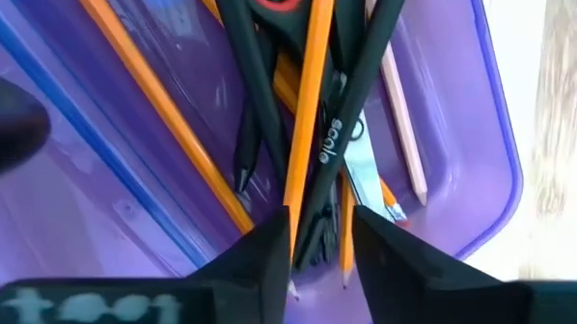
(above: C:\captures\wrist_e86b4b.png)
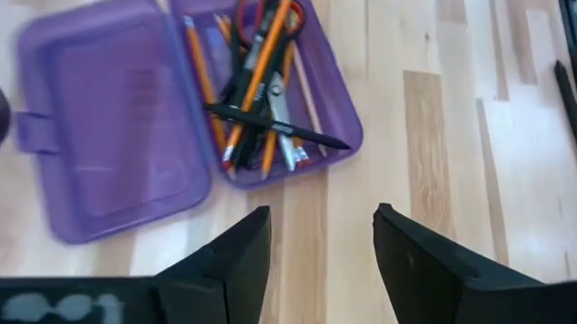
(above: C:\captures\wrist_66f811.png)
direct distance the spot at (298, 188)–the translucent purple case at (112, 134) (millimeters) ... 185
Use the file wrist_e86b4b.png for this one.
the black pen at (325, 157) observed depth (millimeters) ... 123
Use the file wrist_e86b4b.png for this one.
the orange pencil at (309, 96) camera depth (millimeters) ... 108
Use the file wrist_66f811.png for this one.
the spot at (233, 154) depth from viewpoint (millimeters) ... 292
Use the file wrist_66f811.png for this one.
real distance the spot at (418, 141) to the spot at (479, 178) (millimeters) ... 79
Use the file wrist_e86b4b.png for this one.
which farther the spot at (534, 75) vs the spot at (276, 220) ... spot at (534, 75)
